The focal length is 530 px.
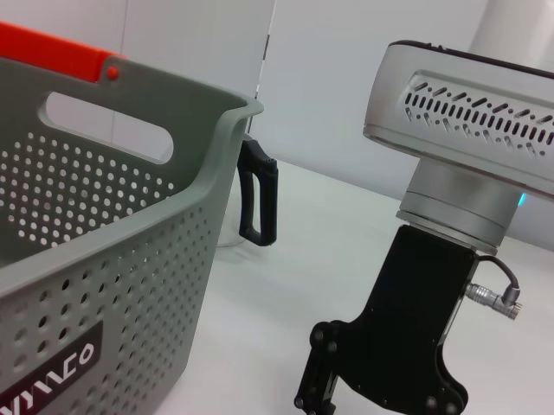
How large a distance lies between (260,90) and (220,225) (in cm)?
65.8

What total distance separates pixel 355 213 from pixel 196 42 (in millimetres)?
329

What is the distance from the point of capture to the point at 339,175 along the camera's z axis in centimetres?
93.5

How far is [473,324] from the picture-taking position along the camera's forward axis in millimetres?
541

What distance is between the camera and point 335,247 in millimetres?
641

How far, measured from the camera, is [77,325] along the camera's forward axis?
0.202 meters

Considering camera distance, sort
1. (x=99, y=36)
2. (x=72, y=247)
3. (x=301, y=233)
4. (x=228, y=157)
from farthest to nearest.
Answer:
(x=301, y=233) → (x=99, y=36) → (x=228, y=157) → (x=72, y=247)

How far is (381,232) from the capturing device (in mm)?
728

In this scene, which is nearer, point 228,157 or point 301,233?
point 228,157

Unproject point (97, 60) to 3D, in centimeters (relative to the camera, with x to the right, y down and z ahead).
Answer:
(-11.9, -10.3, 36.6)

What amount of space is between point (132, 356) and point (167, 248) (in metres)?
0.056

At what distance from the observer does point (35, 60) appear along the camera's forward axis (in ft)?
1.240

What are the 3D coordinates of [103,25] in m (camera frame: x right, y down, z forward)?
(-0.174, -0.193, 0.555)

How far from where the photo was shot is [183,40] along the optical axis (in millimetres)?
691

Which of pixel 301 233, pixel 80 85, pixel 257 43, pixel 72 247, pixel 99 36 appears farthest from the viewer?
pixel 257 43

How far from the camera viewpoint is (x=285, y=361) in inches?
16.14

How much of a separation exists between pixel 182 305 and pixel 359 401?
16.6 centimetres

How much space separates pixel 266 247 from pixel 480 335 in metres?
0.238

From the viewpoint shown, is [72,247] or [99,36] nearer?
[72,247]

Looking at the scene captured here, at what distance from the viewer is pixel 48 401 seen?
0.655ft

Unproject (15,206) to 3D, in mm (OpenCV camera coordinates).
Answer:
(-197, -3, 410)

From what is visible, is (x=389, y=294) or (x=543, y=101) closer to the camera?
(x=543, y=101)

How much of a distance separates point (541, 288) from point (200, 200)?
57.8 cm
